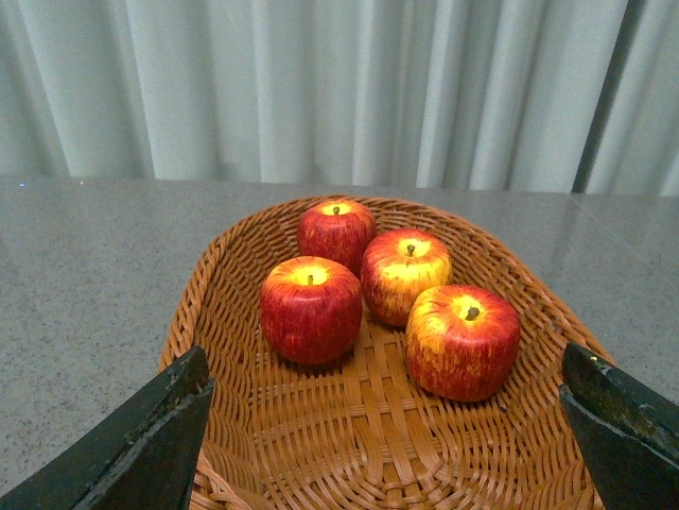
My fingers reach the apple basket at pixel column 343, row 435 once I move 0.006 m to the left, 0.143 m down and 0.087 m forward.
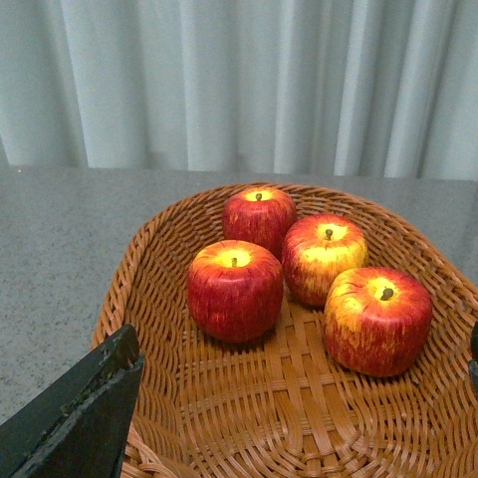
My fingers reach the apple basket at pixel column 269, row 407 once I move 0.004 m to the left, 0.142 m down and 0.086 m forward.
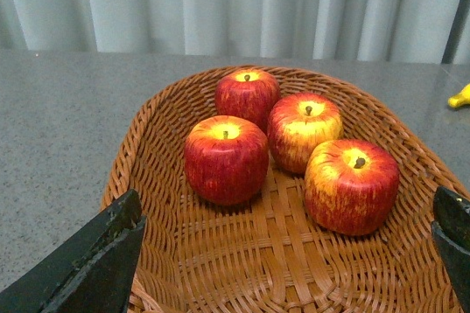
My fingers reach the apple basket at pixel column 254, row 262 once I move 0.005 m to the left, 0.143 m down and 0.086 m forward.
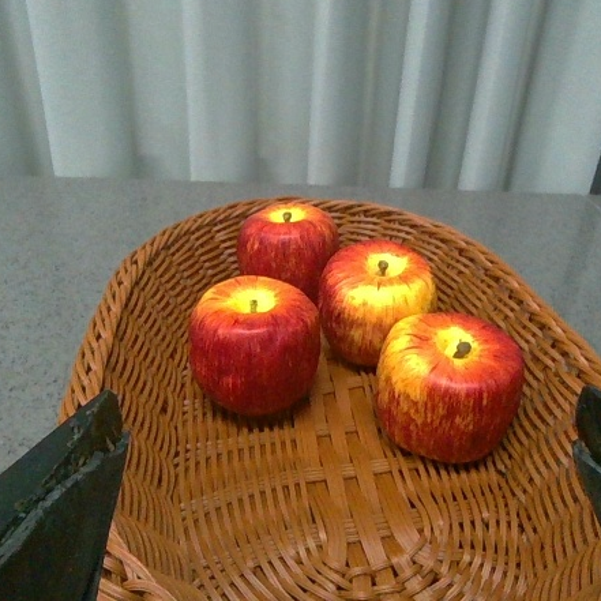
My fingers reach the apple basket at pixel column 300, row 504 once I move 0.004 m to the left, 0.143 m down and 0.086 m forward.
